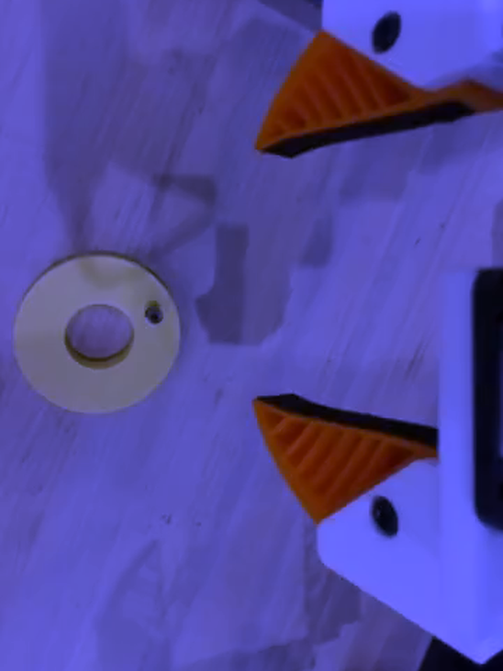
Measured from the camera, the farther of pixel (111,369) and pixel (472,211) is pixel (472,211).
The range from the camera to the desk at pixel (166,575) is 14 inches.
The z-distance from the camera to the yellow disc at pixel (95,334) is 12 inches.
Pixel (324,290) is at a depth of 13 inches.
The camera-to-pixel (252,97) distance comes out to 11 inches.
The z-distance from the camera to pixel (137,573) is 13 inches.
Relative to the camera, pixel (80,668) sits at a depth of 13 inches.
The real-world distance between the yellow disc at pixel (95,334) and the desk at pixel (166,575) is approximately 7 inches.
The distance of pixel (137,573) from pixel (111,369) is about 6 inches.
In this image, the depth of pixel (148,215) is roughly 11 inches.
